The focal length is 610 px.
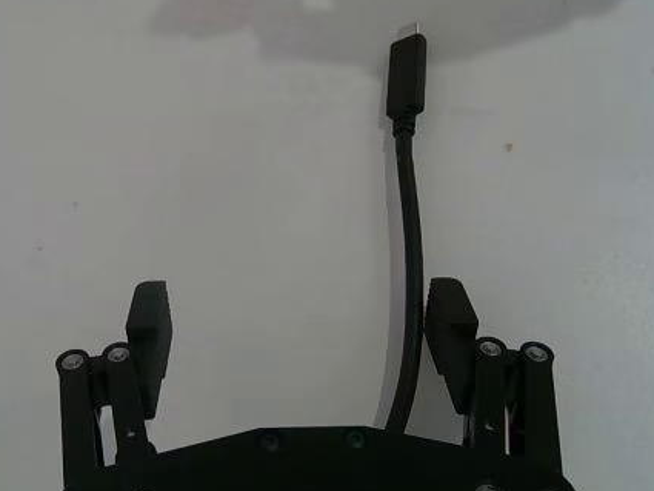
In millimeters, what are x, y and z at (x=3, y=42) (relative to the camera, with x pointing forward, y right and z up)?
(248, -140, 88)

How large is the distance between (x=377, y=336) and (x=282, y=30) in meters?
0.12

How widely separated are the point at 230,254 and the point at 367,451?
0.320 ft

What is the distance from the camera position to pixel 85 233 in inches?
7.93

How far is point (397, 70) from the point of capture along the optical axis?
8.06 inches

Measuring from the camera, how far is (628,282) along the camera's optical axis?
17.6 centimetres

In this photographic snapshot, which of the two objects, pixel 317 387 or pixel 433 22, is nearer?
pixel 317 387

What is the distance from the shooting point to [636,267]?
7.01 inches

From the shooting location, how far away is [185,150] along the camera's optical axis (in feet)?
0.69

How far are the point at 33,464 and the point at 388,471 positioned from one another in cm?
12.5

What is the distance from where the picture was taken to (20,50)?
0.797 feet

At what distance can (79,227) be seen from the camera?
7.99 inches

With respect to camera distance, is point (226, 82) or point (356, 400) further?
point (226, 82)

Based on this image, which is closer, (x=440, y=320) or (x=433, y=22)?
(x=440, y=320)

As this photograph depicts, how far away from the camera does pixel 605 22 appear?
21.1 cm

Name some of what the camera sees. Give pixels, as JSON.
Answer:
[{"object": "data cable", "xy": [410, 210]}]

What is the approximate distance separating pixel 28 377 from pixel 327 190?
0.367 feet

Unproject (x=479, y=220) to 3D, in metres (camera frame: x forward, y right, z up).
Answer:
(0.187, 0.046, 0.008)
